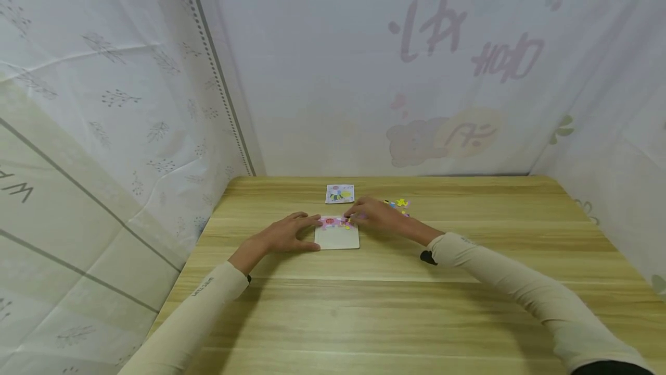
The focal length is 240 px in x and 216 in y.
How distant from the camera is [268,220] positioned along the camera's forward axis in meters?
0.667

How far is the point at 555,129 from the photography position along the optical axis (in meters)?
0.631

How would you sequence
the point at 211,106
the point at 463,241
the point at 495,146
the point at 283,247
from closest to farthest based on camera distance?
the point at 463,241
the point at 283,247
the point at 211,106
the point at 495,146

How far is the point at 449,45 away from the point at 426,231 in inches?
16.44

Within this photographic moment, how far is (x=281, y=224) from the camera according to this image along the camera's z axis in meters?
0.553

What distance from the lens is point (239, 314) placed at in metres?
0.480

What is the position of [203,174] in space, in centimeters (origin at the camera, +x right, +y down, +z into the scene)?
(-33.5, -3.5, 59.3)

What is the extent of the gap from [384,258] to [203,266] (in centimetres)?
42.0

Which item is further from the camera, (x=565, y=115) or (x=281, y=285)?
(x=565, y=115)

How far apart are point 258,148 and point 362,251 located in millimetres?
422

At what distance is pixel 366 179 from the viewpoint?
2.500 ft

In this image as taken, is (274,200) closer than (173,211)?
No

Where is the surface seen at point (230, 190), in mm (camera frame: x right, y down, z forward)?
(-328, 10, 727)

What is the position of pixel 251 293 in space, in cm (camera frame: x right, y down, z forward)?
(-18.8, 25.0, 51.4)

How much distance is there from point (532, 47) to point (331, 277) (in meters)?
0.675

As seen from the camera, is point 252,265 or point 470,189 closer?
point 252,265

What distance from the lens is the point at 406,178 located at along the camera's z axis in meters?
0.756

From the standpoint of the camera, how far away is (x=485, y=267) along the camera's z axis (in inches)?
15.96

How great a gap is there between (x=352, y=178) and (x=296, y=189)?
175 millimetres

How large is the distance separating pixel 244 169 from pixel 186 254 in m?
0.306

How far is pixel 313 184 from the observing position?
29.43 inches

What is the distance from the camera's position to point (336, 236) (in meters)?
0.608

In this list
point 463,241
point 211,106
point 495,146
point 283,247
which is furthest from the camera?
point 495,146
